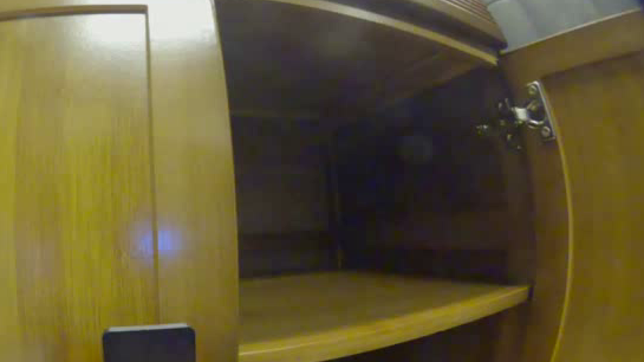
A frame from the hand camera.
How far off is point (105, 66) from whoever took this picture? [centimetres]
15.5
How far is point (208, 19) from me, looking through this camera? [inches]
7.5
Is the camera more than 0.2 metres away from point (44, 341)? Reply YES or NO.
NO
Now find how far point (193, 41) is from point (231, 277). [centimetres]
13.9
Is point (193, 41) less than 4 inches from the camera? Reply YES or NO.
NO
